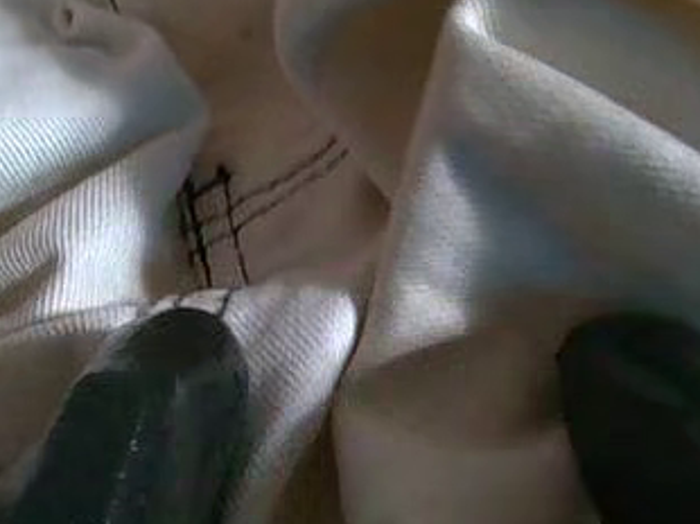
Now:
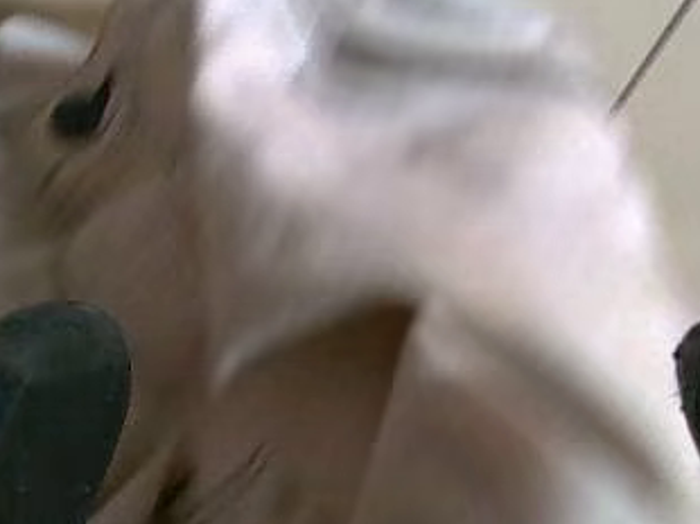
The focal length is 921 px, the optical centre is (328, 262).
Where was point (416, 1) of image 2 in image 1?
out of view
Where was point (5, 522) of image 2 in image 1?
on the gripper
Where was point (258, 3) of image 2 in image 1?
out of view
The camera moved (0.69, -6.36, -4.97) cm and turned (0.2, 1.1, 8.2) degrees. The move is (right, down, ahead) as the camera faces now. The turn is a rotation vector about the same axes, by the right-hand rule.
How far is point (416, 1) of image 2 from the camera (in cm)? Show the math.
Same point in image 1: out of view, so can't triangulate
Depth by eye ~ 25.6 cm
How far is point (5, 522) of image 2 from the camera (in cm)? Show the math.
Same point in image 1: it moves with the camera, so can't triangulate
Depth by eye ~ 7.2 cm
